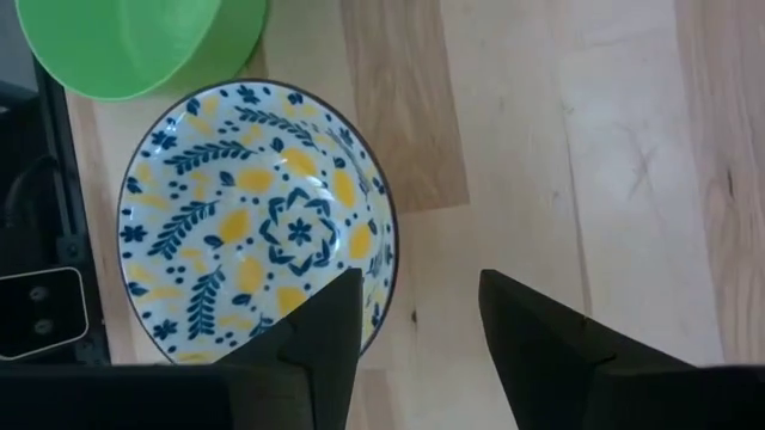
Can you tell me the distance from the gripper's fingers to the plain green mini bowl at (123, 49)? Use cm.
Something like 22cm.

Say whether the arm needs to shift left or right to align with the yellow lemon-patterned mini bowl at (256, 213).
Left for the yellow lemon-patterned mini bowl at (256, 213).

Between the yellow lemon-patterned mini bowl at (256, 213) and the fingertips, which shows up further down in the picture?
In the picture, the fingertips appear further down.

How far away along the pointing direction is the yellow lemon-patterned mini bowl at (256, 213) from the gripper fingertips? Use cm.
9cm ahead.

